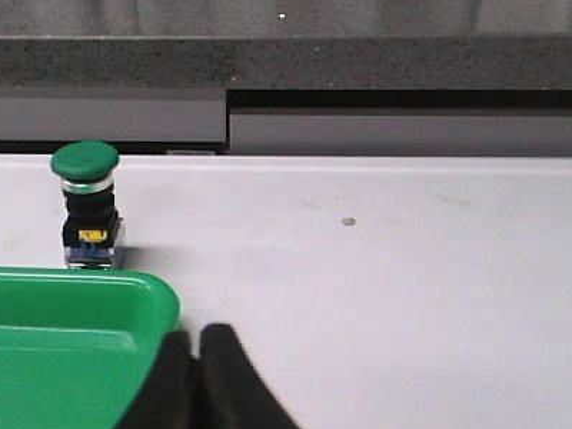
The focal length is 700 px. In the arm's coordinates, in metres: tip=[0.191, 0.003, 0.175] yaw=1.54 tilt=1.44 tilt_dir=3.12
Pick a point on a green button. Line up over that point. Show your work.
Green button: pixel (83, 162)
Going straight down, the gripper lands: below the picture
Error right in the picture ~ -0.067 m
Error up in the picture ~ 0.259 m
Picture right, in the arm's axes = (cos(yaw), sin(yaw)) = (cos(1.54), sin(1.54)) = (0.031, 1.000)
Picture up, in the arm's axes = (-sin(yaw), cos(yaw)) = (-1.000, 0.031)
Move = error right * picture right + error up * picture up = -0.067 * (0.031, 1.000) + 0.259 * (-1.000, 0.031) = (-0.261, -0.059) m
Goal = tip + move = (0.191, 0.003) + (-0.261, -0.059) = (-0.070, -0.056) m
Length of the move = sqrt((-0.261)**2 + (-0.059)**2) = 0.268 m
Lined up already (within 0.02 m)? 0.268 >= 0.02, so no
